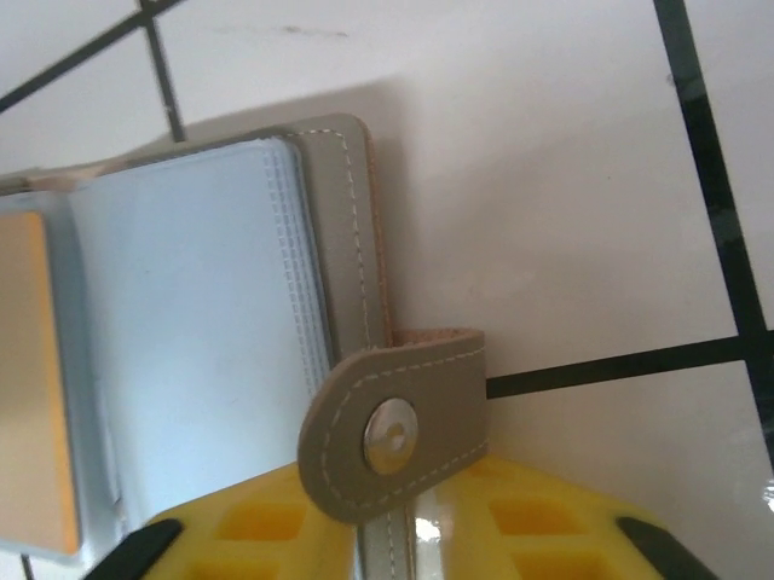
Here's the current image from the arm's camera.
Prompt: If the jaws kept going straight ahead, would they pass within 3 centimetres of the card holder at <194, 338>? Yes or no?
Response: no

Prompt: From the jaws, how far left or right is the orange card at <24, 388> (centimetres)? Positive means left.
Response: +9.3

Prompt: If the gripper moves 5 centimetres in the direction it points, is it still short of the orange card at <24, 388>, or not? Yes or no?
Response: no

